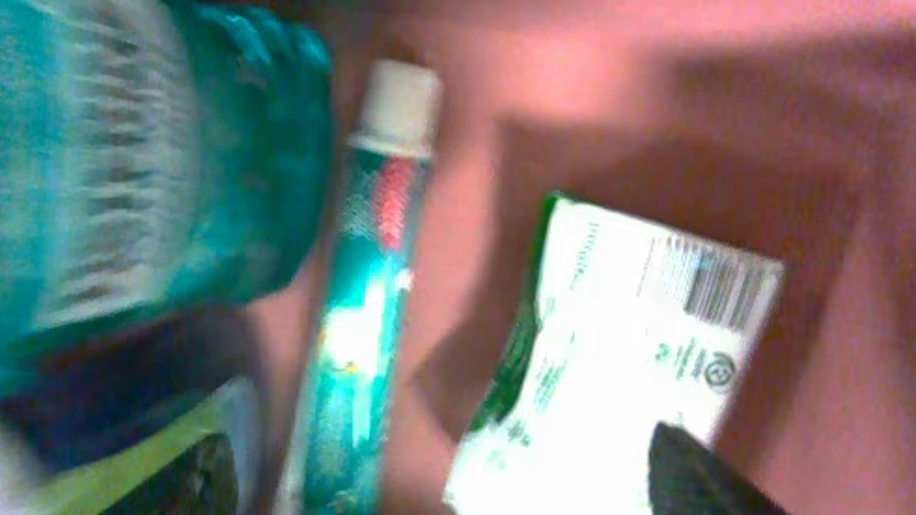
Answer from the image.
- Tell me whether the teal Listerine bottle at [79, 116] has to head closer to the camera or farther from the camera to reach the small toothpaste tube at [327, 491].
= farther
- The small toothpaste tube at [327, 491] doesn't move. Which way, right or left, does the teal Listerine bottle at [79, 116] need to travel in the image to reach it?
= right
- Toward the small toothpaste tube at [327, 491] in the image: is the teal Listerine bottle at [79, 116] moved up or down?
= down
